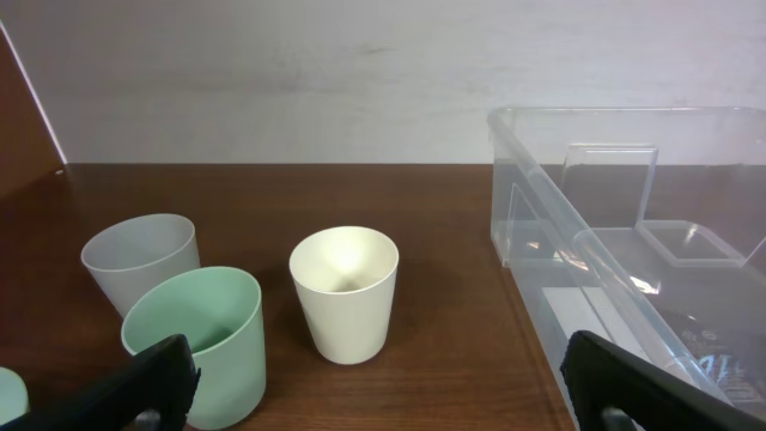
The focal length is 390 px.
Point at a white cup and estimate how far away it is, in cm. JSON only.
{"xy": [344, 259], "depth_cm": 31.5}
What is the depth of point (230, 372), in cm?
22.2
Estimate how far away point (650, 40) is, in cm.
52.8
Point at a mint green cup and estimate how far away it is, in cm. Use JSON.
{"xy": [200, 305], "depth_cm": 26.9}
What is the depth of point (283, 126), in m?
0.609
